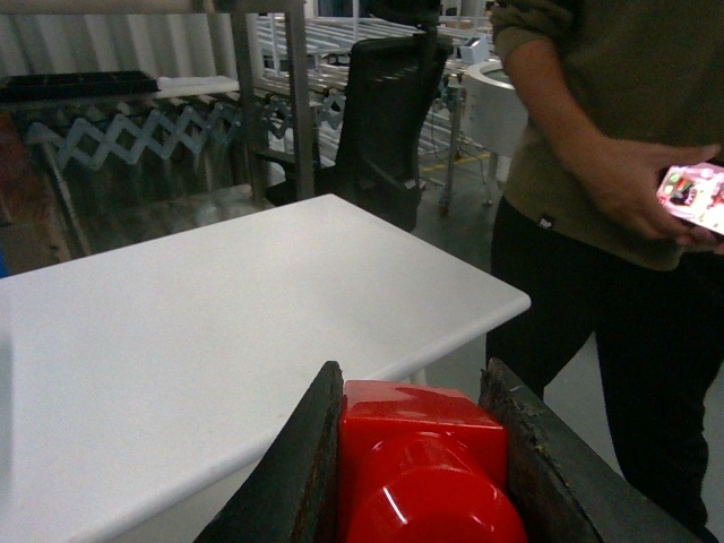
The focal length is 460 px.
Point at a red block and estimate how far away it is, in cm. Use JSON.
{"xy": [421, 454], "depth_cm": 7.4}
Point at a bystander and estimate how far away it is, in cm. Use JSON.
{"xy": [588, 148], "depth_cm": 52.3}
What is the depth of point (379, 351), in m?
0.537
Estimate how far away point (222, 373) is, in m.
0.505
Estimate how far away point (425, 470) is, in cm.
7.0
